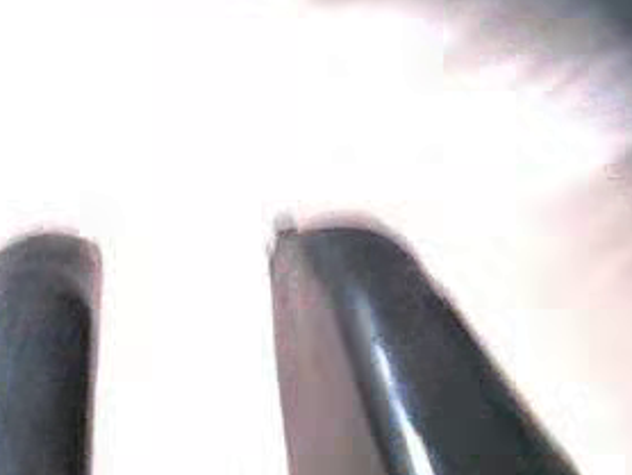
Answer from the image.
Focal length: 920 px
pixel (437, 405) depth value ... 2.6 inches
pixel (346, 262)/pixel (26, 407) farther from lens ... pixel (346, 262)
pixel (7, 414) range from camera ... 2.3 inches
closer: pixel (376, 348) or pixel (26, 210) ... pixel (376, 348)
point-to-point distance pixel (7, 414)–pixel (376, 348) ... 1.1 inches
d(pixel (26, 407), pixel (26, 210)) ... 9.8 inches
